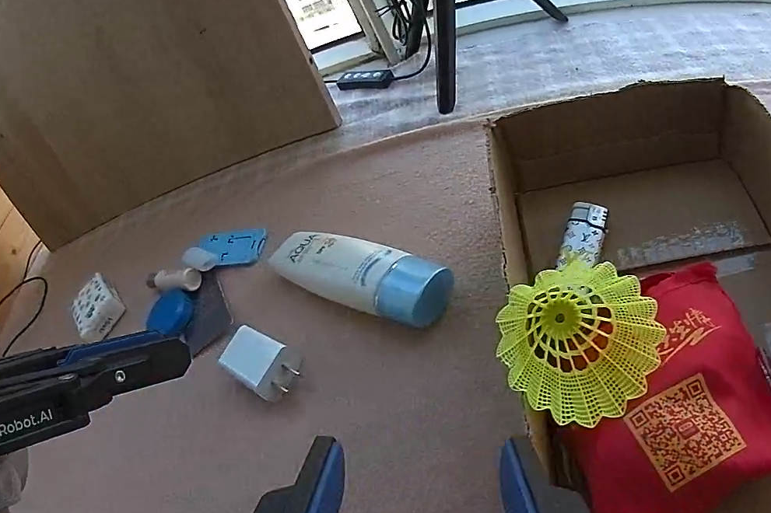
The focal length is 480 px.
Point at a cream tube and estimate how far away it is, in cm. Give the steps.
Pixel: (368, 276)
Opposite edges: (350, 306), (370, 242)
Size in the image = sqrt((370 - 350)^2 + (306 - 242)^2) = 67 px
Actual size ≈ 4.3 cm
Distance from the camera = focal length * actual size / size in the image = 480 * 4.3 / 67 = 30.8 cm
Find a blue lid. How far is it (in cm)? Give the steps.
Pixel: (415, 290)
Opposite edges: (382, 280), (447, 304)
Size in the image = sqrt((447 - 382)^2 + (304 - 280)^2) = 69 px
Actual size ≈ 4.0 cm
Distance from the camera = focal length * actual size / size in the image = 480 * 4.0 / 69 = 27.8 cm
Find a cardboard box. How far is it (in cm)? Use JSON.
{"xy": [696, 174], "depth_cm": 26.7}
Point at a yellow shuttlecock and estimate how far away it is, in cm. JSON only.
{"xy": [566, 346], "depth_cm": 20.6}
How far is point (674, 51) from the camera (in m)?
0.350
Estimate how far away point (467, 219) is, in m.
0.320
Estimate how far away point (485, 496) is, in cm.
22.6
